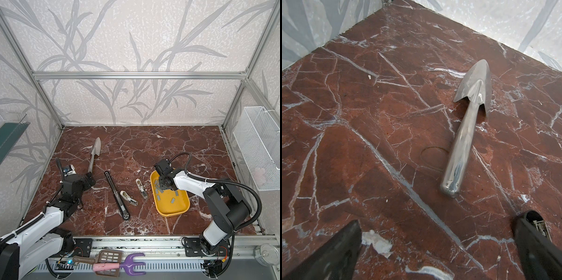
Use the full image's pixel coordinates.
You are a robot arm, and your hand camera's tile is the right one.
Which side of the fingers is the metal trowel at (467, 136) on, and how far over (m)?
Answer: right by 0.04 m
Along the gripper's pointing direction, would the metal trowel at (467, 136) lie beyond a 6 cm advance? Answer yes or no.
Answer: yes
